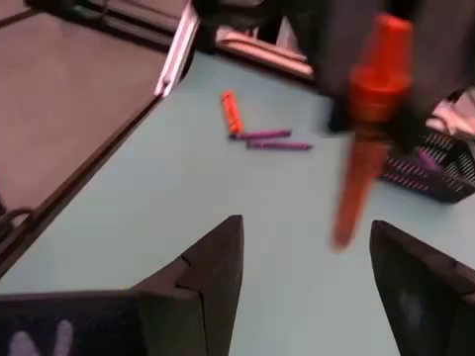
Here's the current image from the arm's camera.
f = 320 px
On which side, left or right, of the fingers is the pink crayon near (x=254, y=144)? left
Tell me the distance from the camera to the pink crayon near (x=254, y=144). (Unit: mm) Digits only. 409
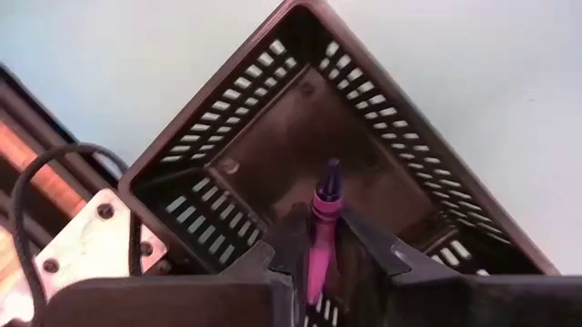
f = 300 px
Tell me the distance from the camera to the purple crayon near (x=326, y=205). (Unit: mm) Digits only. 94
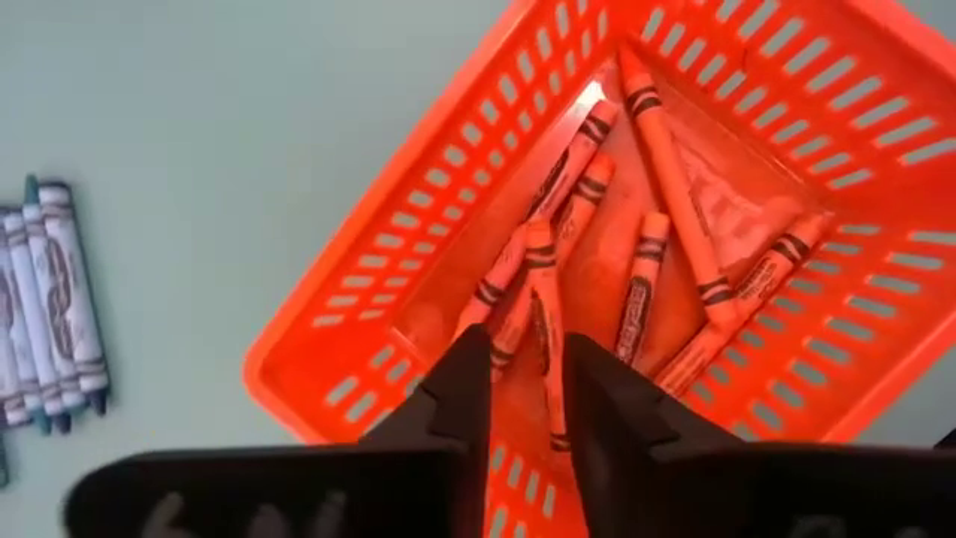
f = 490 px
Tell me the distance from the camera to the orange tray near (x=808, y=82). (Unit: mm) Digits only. 117
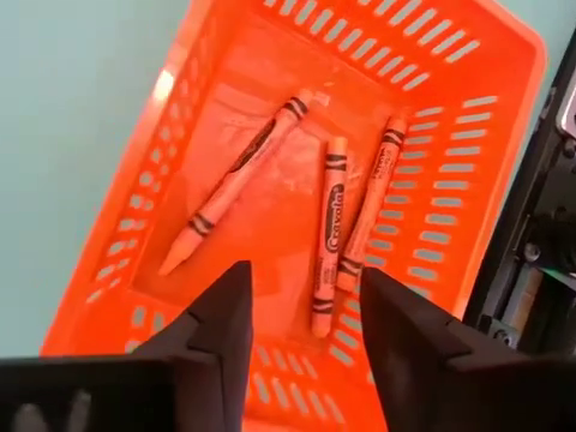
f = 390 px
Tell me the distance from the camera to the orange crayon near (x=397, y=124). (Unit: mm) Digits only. 173
